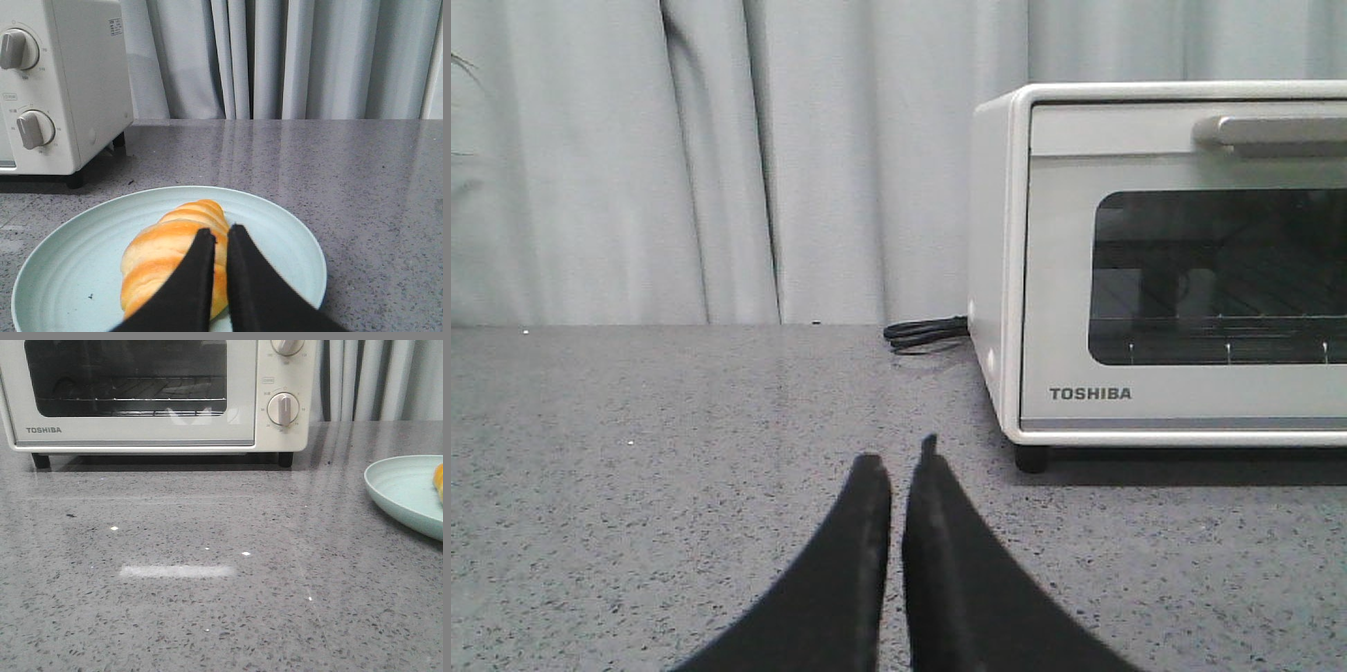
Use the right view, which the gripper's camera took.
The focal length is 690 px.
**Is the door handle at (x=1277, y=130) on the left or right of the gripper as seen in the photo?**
Right

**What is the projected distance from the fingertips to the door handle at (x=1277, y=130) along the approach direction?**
20.0 cm

